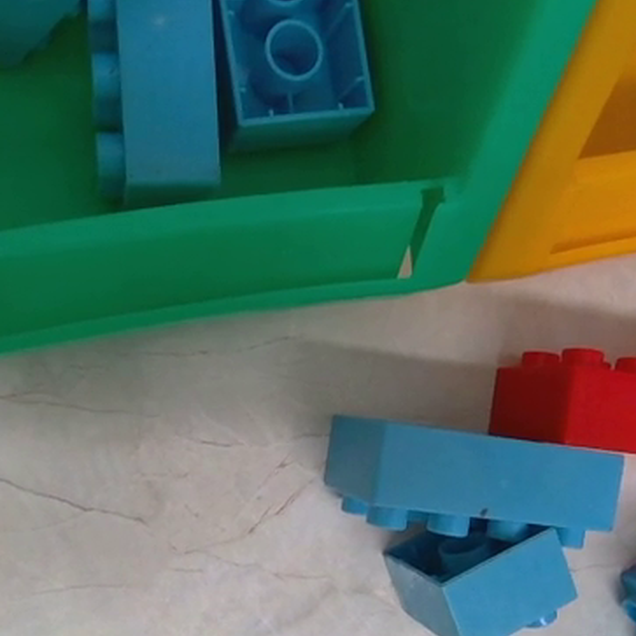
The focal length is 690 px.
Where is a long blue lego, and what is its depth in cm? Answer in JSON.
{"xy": [151, 42], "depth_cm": 13.3}
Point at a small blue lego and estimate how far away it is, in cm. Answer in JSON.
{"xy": [479, 589], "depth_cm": 15.8}
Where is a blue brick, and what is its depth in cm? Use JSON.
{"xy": [400, 475], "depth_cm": 15.3}
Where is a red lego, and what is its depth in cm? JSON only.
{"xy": [568, 400], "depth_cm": 16.1}
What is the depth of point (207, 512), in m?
0.176
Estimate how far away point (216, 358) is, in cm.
17.5
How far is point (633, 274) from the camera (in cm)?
19.8
